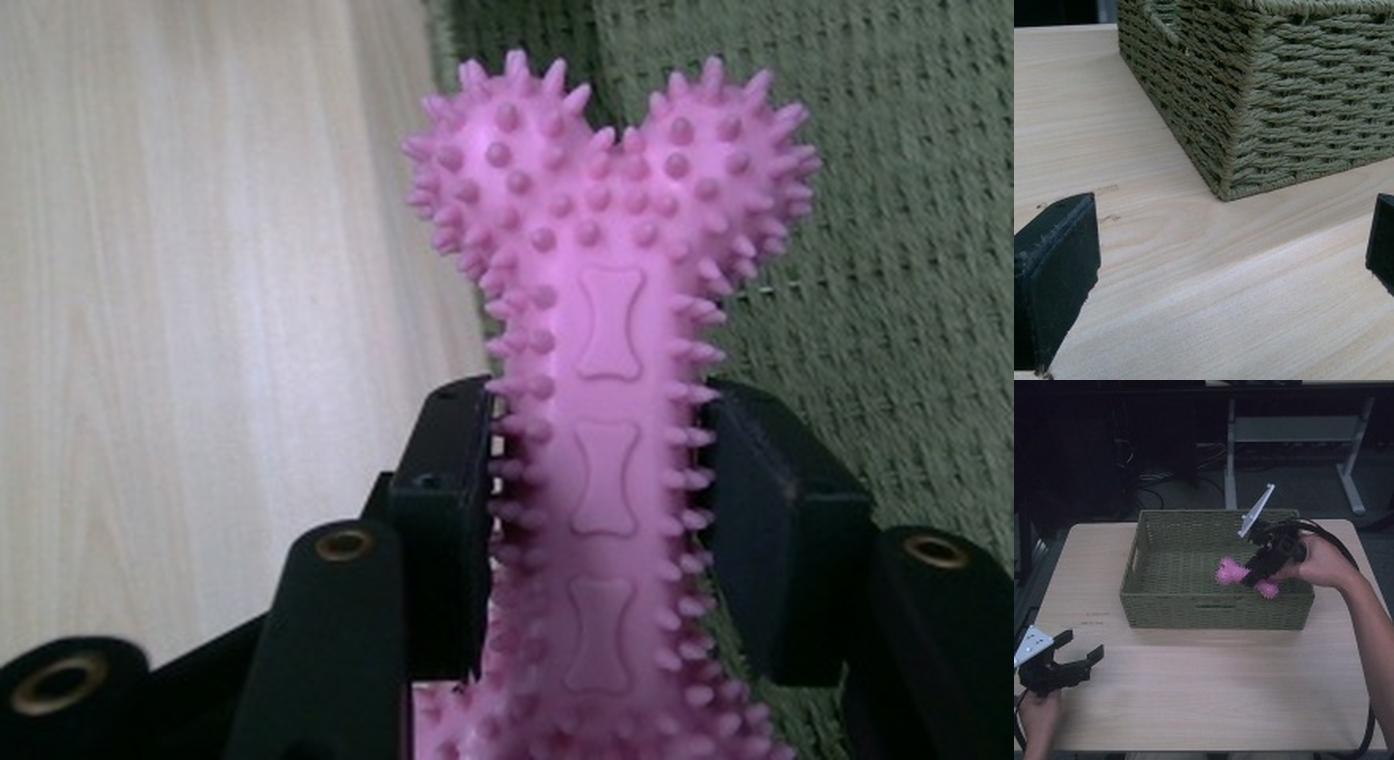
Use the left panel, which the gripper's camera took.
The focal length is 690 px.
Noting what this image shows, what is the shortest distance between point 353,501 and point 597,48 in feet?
0.69

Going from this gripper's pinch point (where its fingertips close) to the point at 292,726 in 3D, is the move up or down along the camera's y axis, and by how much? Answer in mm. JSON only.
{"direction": "down", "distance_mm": 17}

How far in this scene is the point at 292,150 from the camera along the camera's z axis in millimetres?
294

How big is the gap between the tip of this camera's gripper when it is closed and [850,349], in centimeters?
18.4

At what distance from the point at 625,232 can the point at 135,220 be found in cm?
27.9

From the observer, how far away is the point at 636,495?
0.262 ft

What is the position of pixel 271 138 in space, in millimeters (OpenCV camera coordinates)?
(-101, -104, 297)

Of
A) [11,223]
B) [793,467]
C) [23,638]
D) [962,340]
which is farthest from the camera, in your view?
[11,223]

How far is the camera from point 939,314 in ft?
0.83

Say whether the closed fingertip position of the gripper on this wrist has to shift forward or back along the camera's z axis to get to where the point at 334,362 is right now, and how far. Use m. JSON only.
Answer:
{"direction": "forward", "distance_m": 0.164}

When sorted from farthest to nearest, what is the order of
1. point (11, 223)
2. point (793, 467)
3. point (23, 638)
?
point (11, 223), point (23, 638), point (793, 467)

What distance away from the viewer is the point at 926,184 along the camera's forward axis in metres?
0.26

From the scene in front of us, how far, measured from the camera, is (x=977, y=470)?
0.793 feet

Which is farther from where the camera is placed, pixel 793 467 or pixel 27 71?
pixel 27 71

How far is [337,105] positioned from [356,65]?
0.02 m

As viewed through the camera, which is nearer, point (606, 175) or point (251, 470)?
point (606, 175)

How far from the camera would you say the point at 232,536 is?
269 mm

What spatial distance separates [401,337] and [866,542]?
0.22m

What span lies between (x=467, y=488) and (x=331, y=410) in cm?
21.2

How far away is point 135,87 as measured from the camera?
0.31 metres

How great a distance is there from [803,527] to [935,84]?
0.28m

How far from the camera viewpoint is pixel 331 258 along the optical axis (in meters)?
0.28

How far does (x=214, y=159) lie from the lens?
29.8cm

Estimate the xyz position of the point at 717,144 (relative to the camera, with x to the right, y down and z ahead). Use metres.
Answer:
(0.026, -0.029, 0.082)

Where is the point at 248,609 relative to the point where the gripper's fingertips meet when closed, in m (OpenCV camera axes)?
(-0.110, 0.081, 0.152)

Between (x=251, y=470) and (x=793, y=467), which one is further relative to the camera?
(x=251, y=470)

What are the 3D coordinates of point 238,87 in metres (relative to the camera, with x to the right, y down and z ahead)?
(-0.117, -0.128, 0.303)
